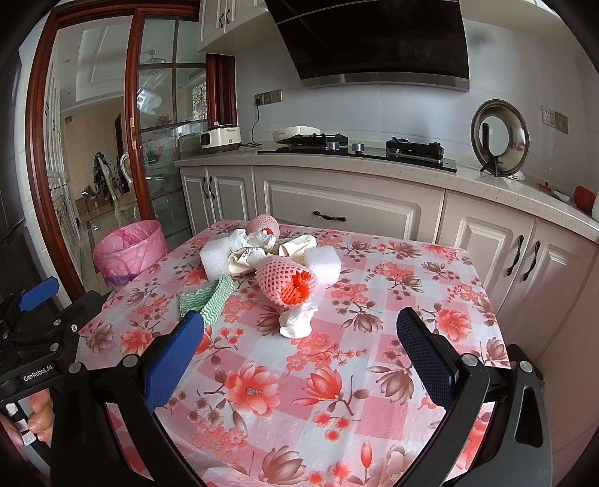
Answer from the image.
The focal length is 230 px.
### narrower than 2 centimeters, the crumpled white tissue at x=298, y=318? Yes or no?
No.

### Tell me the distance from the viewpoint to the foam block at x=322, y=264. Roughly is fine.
Approx. 42 centimeters.

